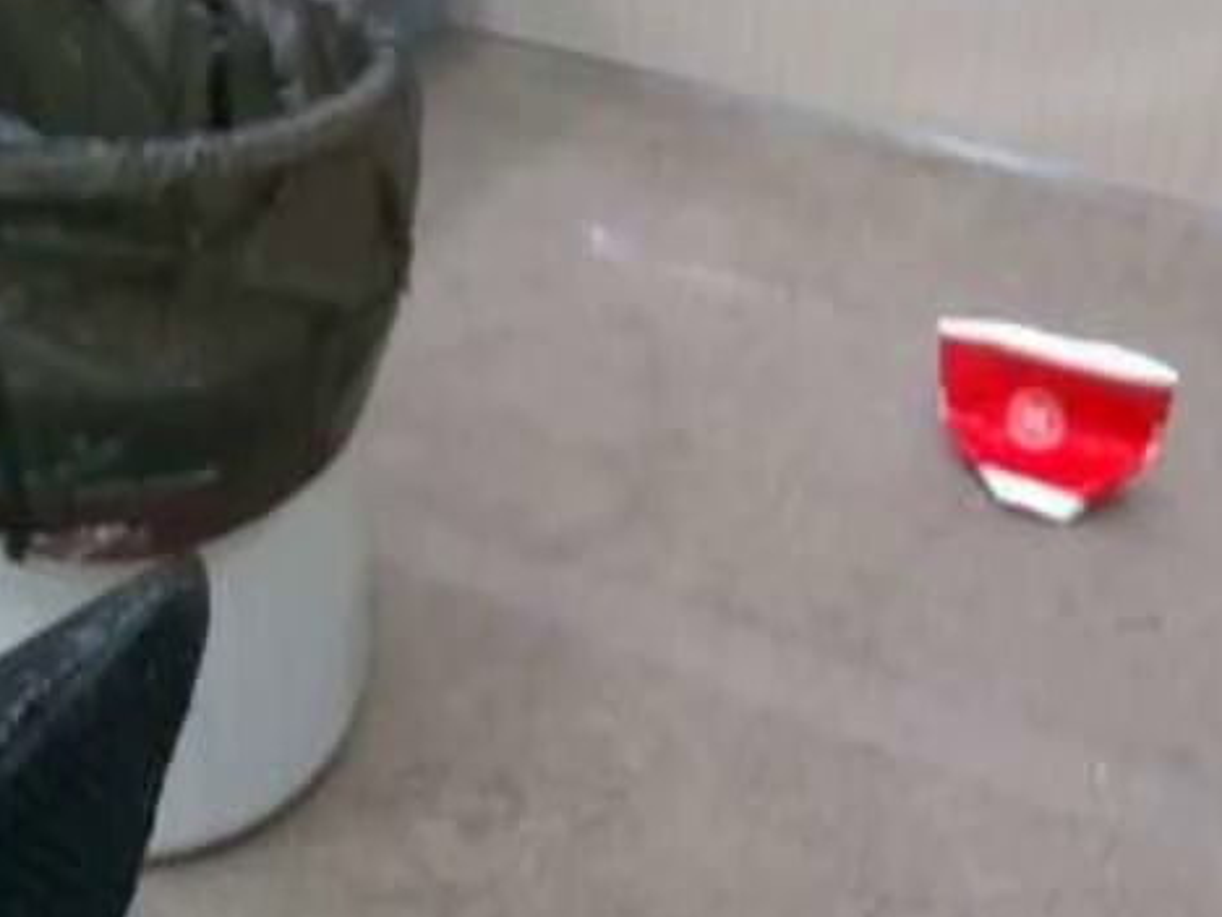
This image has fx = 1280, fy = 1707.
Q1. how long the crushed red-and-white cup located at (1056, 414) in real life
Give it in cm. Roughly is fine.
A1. roughly 14 cm

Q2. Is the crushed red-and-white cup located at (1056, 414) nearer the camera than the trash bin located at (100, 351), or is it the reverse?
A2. the trash bin

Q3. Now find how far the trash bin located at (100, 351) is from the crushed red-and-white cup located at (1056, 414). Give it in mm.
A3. roughly 601 mm

